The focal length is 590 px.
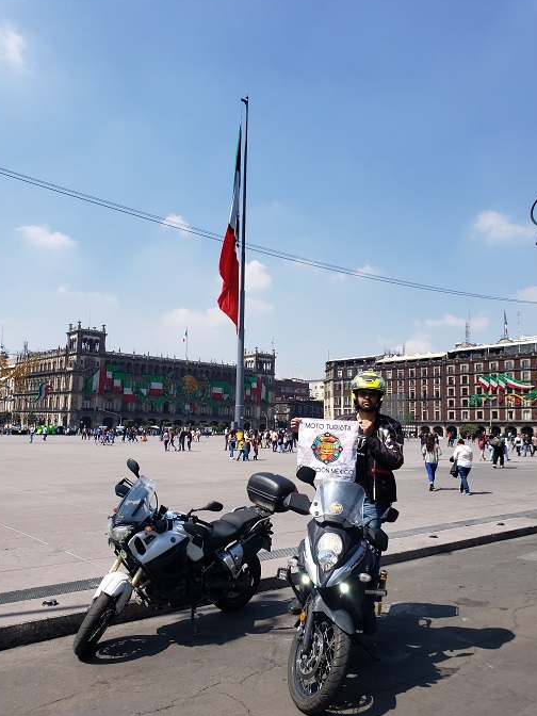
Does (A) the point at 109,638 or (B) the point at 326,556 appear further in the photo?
(A) the point at 109,638

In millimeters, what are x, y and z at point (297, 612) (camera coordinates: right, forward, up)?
(190, 3763, -1646)

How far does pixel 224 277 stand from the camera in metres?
21.0

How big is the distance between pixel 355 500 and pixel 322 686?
102 centimetres

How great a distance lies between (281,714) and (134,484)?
6.05 feet

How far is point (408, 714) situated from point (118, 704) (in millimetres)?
1594

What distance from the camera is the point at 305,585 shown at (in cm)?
354

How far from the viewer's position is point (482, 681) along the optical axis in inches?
140

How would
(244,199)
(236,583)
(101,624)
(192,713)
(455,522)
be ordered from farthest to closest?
(244,199)
(455,522)
(236,583)
(101,624)
(192,713)

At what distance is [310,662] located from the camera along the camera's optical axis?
10.5ft

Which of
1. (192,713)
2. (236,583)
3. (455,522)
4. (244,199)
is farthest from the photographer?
(244,199)

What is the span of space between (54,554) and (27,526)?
1.95 m

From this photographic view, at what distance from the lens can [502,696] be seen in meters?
3.36

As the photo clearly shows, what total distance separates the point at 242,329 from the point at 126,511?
17.5 m

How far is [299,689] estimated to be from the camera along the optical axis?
314cm

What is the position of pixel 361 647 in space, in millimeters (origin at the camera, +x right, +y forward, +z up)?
(611, 3800, -1897)

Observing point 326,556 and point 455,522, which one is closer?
point 326,556

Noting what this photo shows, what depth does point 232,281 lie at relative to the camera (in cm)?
2117

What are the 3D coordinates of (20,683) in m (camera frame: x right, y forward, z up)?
(-1.50, 3.54, -1.98)

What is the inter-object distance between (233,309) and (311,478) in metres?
17.7

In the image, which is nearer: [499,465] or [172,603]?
[172,603]

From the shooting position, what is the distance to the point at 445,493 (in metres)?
13.7

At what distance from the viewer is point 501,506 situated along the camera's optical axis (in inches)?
451
